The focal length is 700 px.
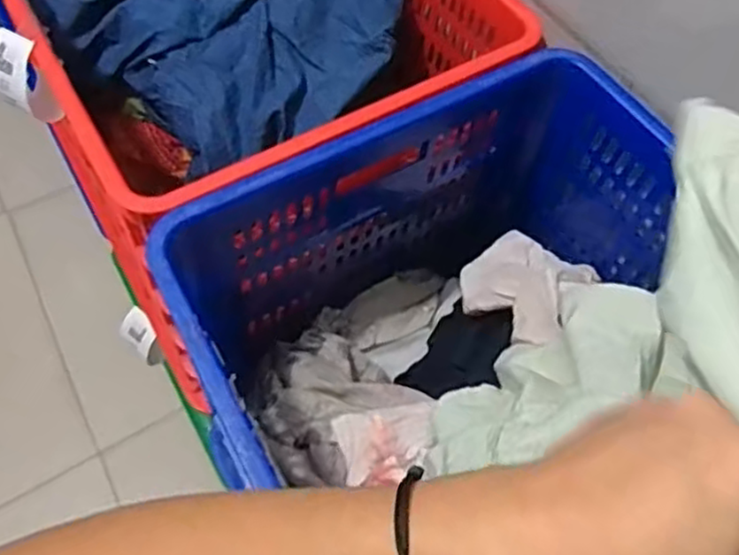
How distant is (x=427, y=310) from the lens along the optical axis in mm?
816

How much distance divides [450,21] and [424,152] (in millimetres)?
206

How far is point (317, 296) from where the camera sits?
0.75 m

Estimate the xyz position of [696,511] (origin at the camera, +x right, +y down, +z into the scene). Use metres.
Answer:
(0.102, 0.071, 0.235)

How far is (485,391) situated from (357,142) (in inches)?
9.39

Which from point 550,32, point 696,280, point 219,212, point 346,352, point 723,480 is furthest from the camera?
point 346,352

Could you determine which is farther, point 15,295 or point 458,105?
point 15,295

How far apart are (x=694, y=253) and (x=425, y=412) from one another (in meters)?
0.32

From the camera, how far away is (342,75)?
2.395ft

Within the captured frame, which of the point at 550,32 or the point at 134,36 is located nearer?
the point at 550,32

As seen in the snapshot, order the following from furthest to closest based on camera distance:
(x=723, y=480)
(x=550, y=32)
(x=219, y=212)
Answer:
(x=550, y=32)
(x=219, y=212)
(x=723, y=480)

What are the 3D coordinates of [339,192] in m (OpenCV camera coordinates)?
(-0.026, -0.075, 0.601)

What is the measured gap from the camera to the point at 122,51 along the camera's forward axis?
2.487 feet

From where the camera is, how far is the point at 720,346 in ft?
1.04

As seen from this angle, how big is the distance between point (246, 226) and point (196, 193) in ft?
0.17

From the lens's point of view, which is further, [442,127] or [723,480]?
[442,127]

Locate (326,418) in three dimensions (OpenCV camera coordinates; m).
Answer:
(-0.039, 0.122, 0.657)

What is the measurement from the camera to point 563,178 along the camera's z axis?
71.1 cm

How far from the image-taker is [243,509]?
283mm

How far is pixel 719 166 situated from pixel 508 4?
1.193 feet

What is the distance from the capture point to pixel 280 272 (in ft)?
2.18

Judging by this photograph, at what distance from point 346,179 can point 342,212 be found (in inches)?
1.97

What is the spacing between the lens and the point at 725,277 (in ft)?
1.05
